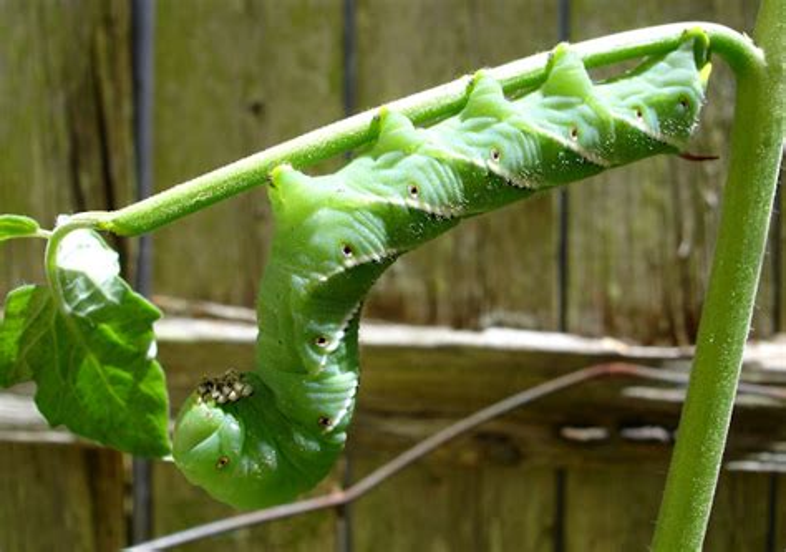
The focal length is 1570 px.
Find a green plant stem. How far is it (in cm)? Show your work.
Position in the image: (410, 108)
Opposite edges: (92, 217), (738, 33)
Span in pixels = sqrt((738 - 92)**2 + (217 - 33)**2) = 672 px
Actual span ~ 6.2 cm
Depth = focal length * actual span / span in pixels = 1570 * 6.2 / 672 = 14.5 cm
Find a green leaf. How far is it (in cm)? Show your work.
Position in the image: (93, 350)
Opposite edges: (57, 244), (133, 453)
Span in pixels = sqrt((133 - 57)**2 + (453 - 244)**2) = 222 px
Actual span ~ 2.3 cm
Depth = focal length * actual span / span in pixels = 1570 * 2.3 / 222 = 16.3 cm
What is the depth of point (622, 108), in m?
0.182
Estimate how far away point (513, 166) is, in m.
0.178
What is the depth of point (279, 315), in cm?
17.5
